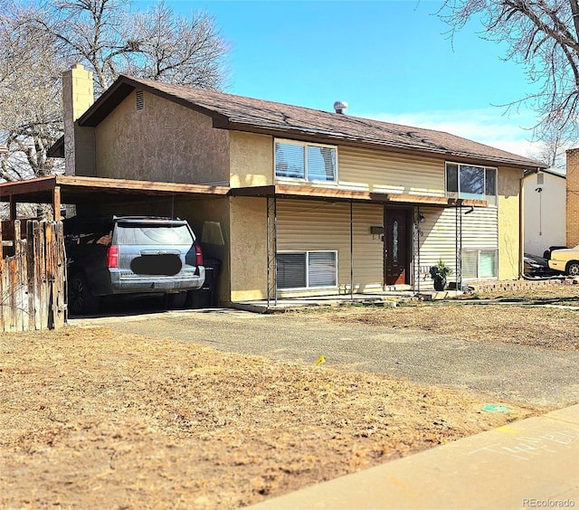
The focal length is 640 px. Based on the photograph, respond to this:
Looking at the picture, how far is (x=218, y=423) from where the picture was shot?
505 centimetres

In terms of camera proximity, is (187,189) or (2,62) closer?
(187,189)

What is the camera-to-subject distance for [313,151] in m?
16.2

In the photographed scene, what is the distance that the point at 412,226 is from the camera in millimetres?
18641

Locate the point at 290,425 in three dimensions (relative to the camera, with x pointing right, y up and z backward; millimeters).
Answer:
(11, -1345, -5012)

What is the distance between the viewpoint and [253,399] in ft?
19.1

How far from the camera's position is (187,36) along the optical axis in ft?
105

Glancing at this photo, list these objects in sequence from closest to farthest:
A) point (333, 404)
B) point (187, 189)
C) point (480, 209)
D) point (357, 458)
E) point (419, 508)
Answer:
point (419, 508)
point (357, 458)
point (333, 404)
point (187, 189)
point (480, 209)

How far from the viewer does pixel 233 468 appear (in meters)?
4.07

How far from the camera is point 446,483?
3932 millimetres

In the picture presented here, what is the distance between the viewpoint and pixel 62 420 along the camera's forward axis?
5113 mm

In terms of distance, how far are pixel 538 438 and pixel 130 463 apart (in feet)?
9.92

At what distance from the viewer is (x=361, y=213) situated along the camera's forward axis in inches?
682

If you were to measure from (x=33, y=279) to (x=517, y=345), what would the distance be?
744 centimetres

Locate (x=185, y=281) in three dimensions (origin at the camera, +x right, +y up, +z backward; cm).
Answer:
(-204, -52, -1242)

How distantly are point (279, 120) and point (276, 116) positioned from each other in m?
0.68

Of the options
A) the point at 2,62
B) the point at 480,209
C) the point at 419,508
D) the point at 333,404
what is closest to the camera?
the point at 419,508

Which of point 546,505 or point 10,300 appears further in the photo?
point 10,300

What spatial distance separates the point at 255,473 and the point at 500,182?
1932 cm

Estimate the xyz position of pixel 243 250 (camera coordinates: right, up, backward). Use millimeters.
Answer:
(-1062, 95, -14766)

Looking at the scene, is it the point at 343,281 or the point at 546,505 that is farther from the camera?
the point at 343,281

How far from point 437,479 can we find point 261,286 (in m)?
11.3

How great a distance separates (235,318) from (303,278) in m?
3.90
